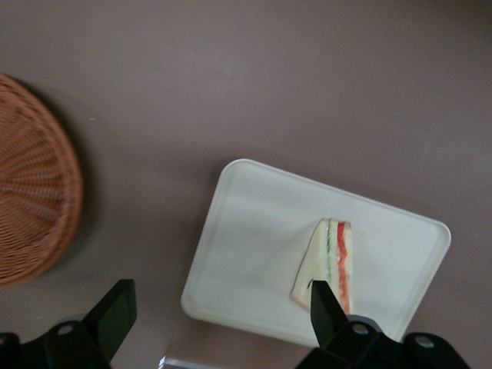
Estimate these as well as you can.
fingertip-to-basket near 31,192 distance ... 38 centimeters.
